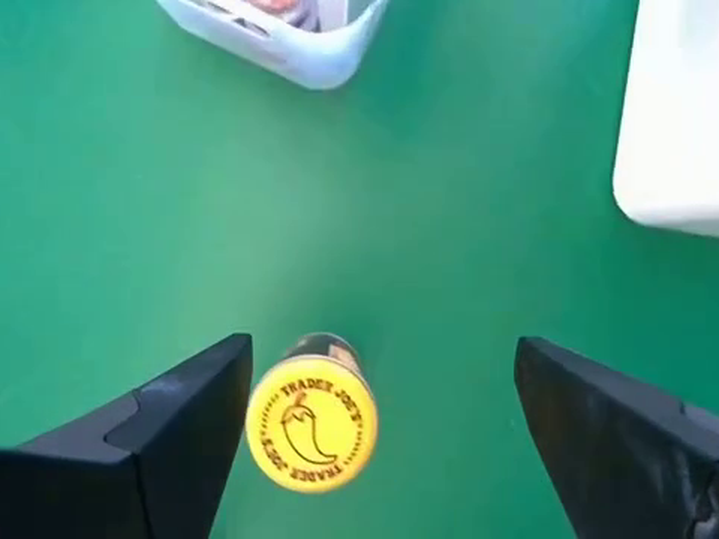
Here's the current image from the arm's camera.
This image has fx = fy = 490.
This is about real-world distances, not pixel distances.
I'm wondering how far the spot at pixel (289, 246) is from the spot at pixel (132, 460). A rough figure will do.
Answer: about 0.23 m
i need the depth for the spot at pixel (179, 66)
A rough figure will do.
Answer: about 0.28 m
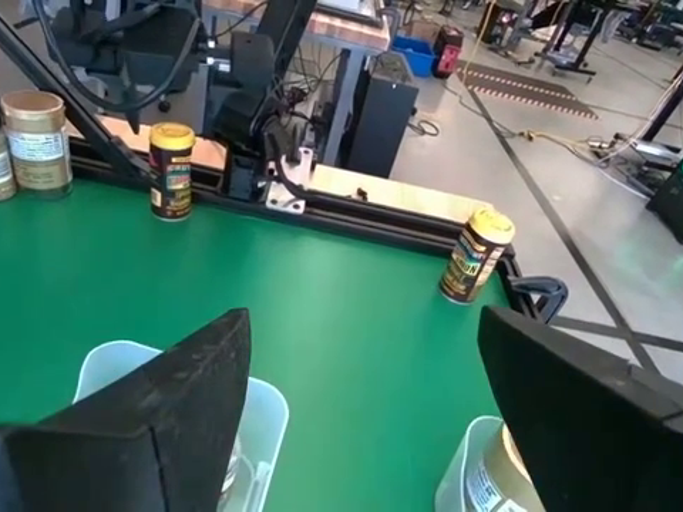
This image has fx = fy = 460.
I'm wondering how far the spot at pixel (239, 292) is from the spot at pixel (207, 265). A rough figure will do.
Answer: about 0.05 m
i need the depth for the spot at pixel (161, 39)
A rough figure will do.
Answer: about 0.35 m
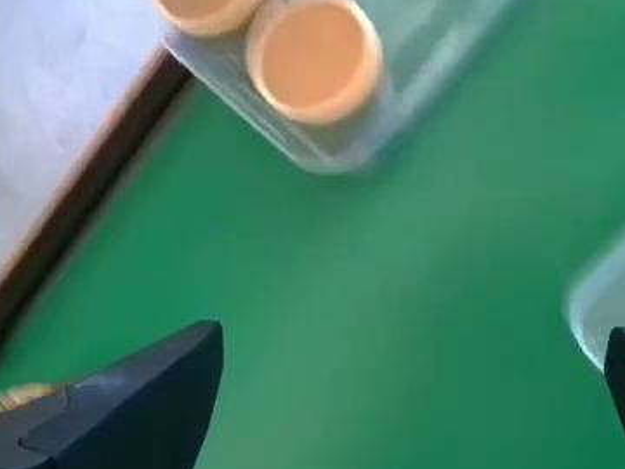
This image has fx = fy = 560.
I'm wondering how far the spot at pixel (35, 419) is from the spot at pixel (339, 54). A rough figure will do.
Answer: about 0.21 m
i need the depth for the spot at pixel (478, 200)
A rough figure will do.
Answer: about 0.34 m
